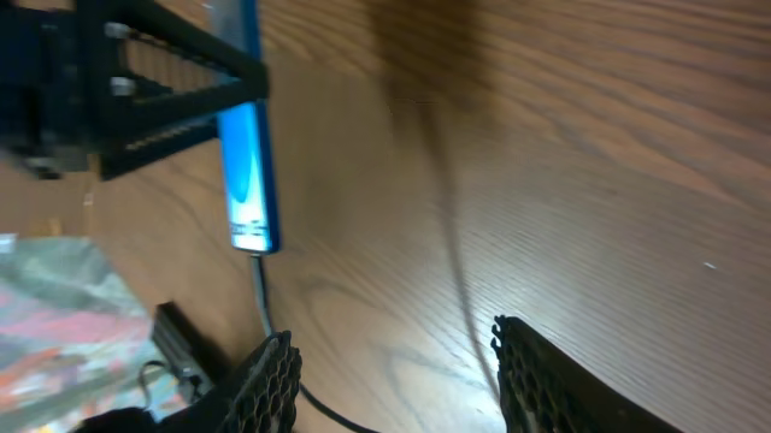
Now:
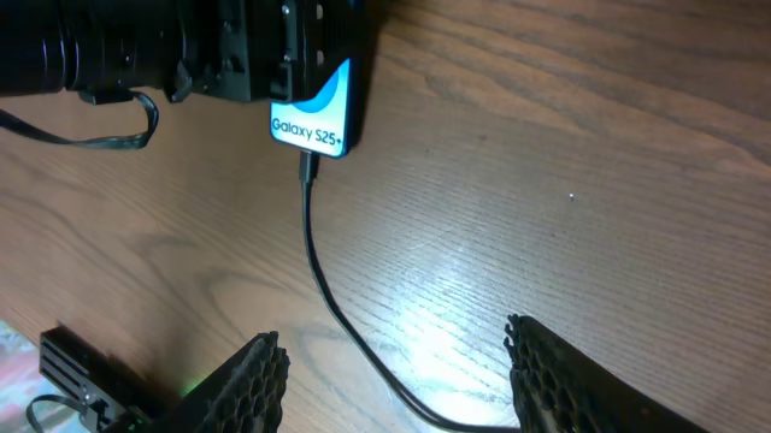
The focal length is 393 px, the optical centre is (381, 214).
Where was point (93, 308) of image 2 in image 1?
[201, 292]
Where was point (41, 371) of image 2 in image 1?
[151, 338]
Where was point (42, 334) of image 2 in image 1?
[157, 307]
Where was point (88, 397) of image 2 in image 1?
[187, 370]
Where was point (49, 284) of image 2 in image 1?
[169, 264]
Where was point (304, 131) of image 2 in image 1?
moved
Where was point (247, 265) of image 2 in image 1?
[347, 278]
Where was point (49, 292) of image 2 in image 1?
[168, 272]
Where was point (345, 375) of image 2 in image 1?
[427, 404]
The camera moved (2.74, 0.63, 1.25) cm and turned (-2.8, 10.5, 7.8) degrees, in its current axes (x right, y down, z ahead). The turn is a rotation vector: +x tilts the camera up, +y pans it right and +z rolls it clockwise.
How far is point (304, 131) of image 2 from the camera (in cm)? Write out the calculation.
In image 1: it moved, so can't triangulate
Depth ~ 27.8 cm
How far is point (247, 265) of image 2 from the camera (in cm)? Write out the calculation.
In image 1: (347, 278)
Lens distortion: small
With the camera's turn undone = (347, 278) rotated by (2.8, -10.5, -7.8) degrees = (281, 269)
Parallax in x = 281 - 247 = 34 px
Pixels from centre = 281 - 381 = -100 px
Depth = (focal length * move right - pixels from centre * move ahead) / parallax = (393 * 2.74 - (-100) * 1.25) / 34 = (1076.82 - (-125)) / 34 = 1201.82 / 34 = 35.3 cm
